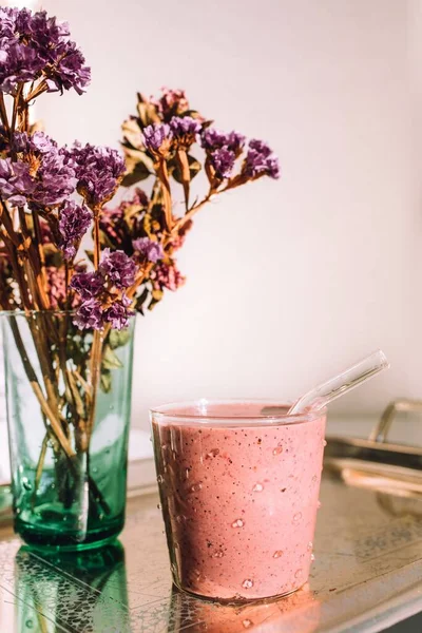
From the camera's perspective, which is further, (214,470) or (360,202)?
(360,202)

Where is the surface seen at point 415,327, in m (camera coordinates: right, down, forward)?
(0.48, 0.03, 1.67)

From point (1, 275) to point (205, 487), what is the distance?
276 millimetres

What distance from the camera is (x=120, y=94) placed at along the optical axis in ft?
3.69

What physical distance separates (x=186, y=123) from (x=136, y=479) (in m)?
0.44

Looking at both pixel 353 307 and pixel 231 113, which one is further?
pixel 353 307

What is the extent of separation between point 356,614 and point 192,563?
0.37ft

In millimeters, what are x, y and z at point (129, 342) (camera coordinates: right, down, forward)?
(-72, 23, 623)

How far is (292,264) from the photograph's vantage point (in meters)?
1.43

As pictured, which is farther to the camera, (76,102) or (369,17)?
(369,17)

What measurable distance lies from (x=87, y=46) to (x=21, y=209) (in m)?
0.64

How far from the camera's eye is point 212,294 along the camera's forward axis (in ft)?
4.26

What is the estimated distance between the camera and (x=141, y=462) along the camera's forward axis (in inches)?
35.4

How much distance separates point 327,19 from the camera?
4.73 feet

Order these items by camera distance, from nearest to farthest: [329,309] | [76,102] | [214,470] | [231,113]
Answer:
[214,470] < [76,102] < [231,113] < [329,309]

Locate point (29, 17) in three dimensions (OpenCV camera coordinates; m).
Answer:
(-0.12, -0.20, 0.47)

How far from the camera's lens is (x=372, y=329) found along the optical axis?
5.25 ft

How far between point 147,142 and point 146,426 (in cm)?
73

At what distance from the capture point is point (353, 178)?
4.95 feet

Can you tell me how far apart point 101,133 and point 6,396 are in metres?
0.61

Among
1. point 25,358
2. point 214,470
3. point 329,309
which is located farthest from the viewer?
point 329,309

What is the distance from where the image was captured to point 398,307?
1.64 meters

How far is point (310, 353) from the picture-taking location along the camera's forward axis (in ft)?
4.91
